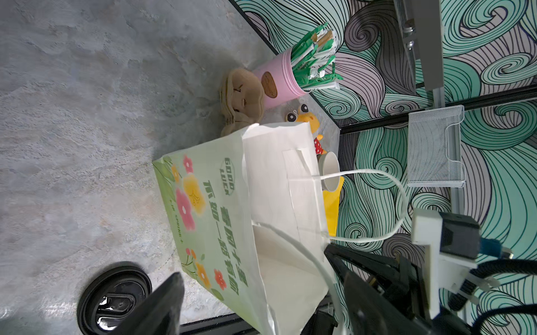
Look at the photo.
What is the depth gap between the gripper fingertips and the white paper bag at pixel (209,208), along the approach direction only? 11.0 centimeters.
quick check: the white paper bag at pixel (209,208) left or right of the tool tip Left.
